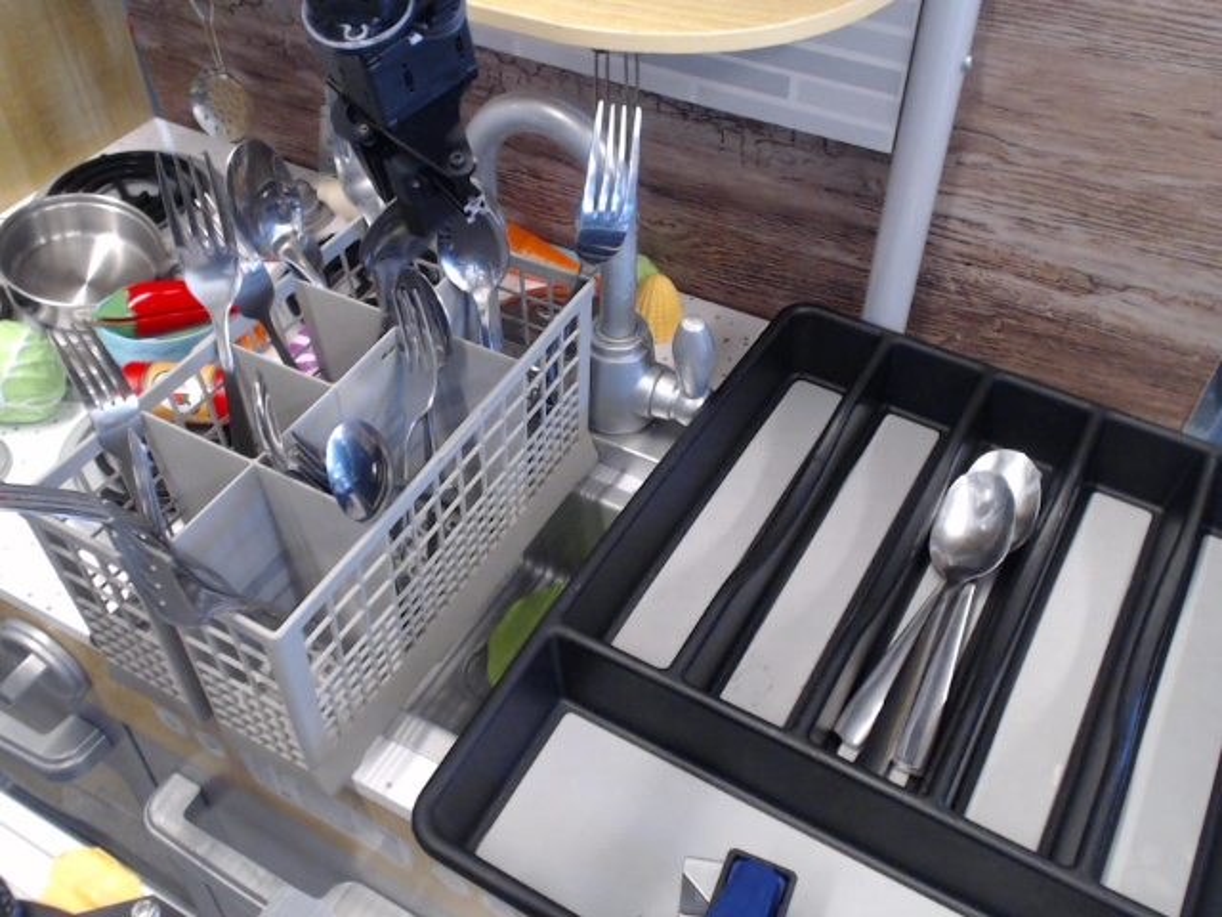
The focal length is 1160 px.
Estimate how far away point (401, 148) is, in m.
0.475
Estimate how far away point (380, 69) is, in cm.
43.1
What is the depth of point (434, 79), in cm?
45.3
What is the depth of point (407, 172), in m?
0.464
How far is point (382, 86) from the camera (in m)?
0.437
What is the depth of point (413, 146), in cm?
45.1
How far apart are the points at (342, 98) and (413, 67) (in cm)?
5.6
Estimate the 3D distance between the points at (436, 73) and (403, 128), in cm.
2.5
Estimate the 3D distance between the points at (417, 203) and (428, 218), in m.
0.027
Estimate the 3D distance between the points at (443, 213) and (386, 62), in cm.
8.9
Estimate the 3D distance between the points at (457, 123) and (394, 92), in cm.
2.7
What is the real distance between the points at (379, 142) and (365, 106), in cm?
3.9
